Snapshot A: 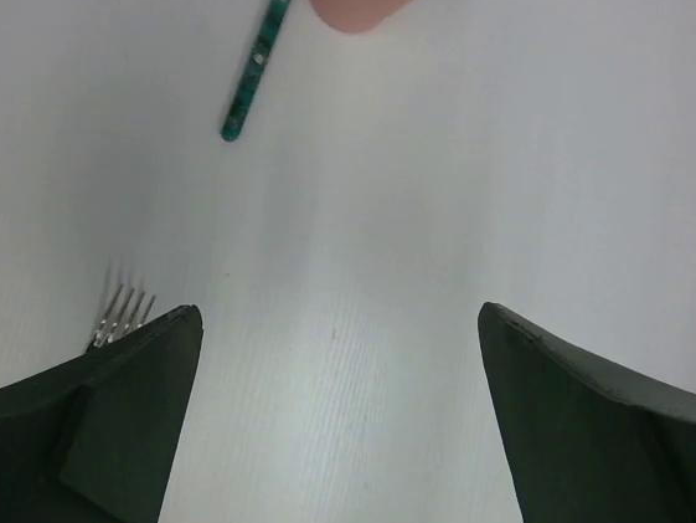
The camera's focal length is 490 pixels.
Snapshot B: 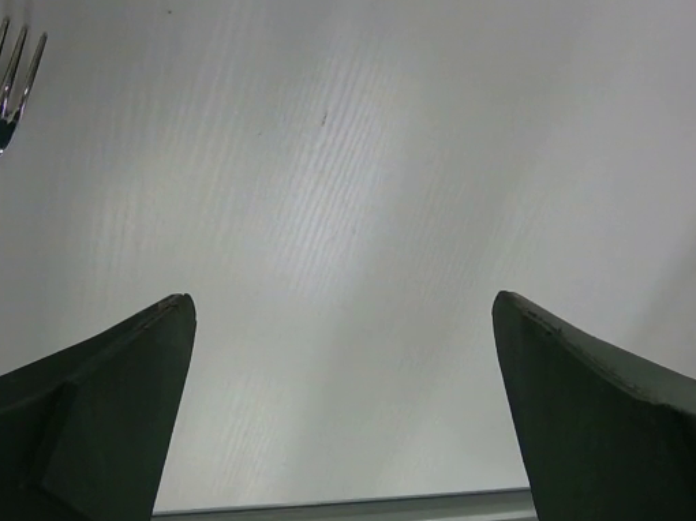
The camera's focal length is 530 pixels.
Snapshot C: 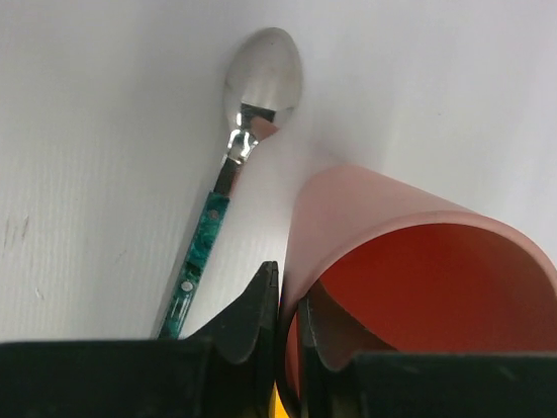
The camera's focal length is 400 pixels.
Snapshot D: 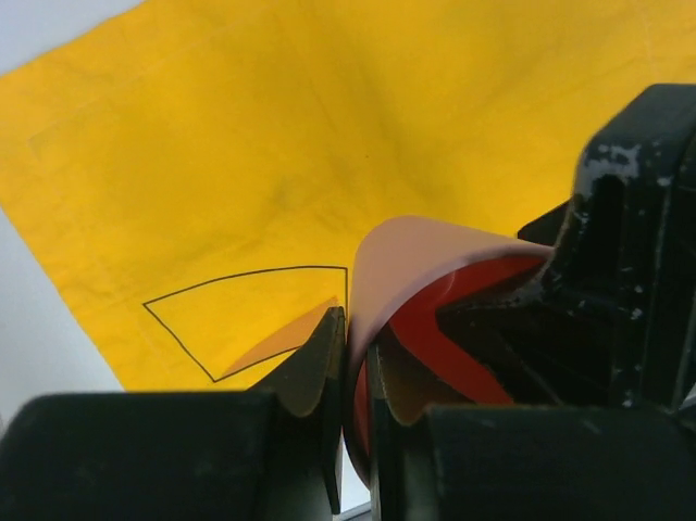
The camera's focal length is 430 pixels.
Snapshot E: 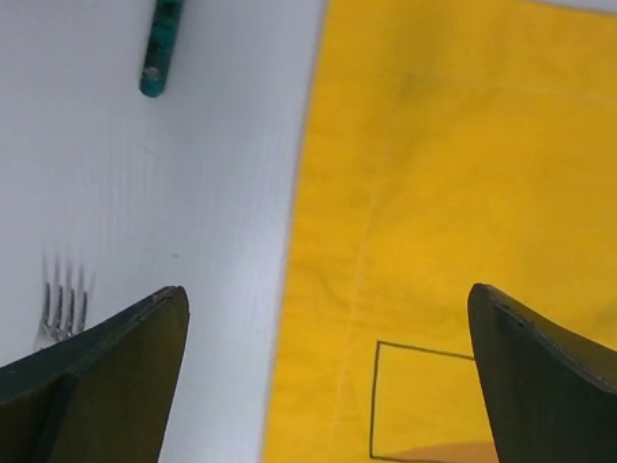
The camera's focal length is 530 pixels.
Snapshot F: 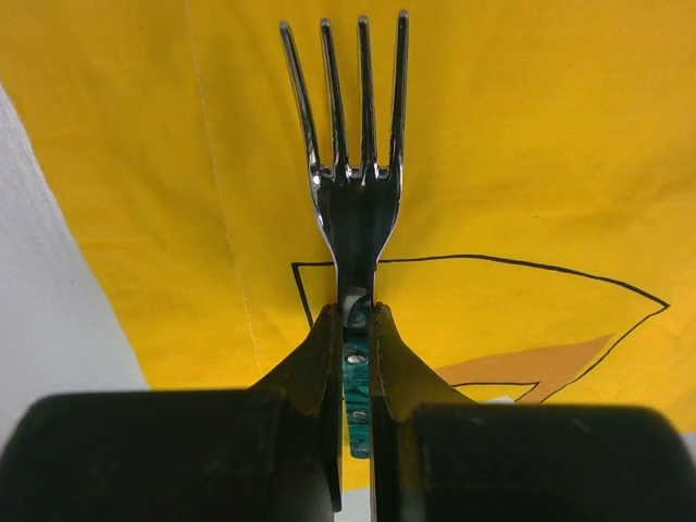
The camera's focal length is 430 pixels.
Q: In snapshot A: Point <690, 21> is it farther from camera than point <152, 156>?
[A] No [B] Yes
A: [B]
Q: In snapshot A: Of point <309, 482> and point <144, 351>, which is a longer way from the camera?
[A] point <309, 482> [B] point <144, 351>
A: [A]
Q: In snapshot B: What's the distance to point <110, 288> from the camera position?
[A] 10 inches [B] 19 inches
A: [A]
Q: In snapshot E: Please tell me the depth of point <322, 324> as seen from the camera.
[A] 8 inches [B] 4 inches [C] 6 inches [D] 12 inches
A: [D]
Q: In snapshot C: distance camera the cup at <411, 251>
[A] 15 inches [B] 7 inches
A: [B]
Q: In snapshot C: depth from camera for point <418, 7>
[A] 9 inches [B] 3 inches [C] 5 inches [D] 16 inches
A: [A]
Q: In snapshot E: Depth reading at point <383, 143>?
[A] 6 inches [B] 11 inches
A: [B]
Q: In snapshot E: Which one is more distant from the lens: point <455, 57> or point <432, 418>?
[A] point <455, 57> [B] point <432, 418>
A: [B]
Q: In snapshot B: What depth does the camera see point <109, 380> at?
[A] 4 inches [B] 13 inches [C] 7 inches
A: [A]
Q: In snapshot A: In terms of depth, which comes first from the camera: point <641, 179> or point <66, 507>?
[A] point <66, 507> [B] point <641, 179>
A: [A]
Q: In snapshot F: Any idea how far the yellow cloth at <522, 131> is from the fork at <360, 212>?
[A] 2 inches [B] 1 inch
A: [A]
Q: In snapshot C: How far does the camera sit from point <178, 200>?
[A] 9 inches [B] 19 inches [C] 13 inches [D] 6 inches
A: [A]
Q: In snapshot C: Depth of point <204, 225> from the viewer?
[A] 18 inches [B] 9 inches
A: [B]
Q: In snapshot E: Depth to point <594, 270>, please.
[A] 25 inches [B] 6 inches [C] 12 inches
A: [C]
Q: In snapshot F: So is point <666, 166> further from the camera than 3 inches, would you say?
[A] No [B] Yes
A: [B]
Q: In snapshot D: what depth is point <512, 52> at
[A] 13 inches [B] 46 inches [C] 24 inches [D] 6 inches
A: [A]
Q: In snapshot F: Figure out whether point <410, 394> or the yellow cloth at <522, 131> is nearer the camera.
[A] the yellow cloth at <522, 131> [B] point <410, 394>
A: [B]
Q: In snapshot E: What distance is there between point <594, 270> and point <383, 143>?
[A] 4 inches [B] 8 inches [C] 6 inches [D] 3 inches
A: [C]
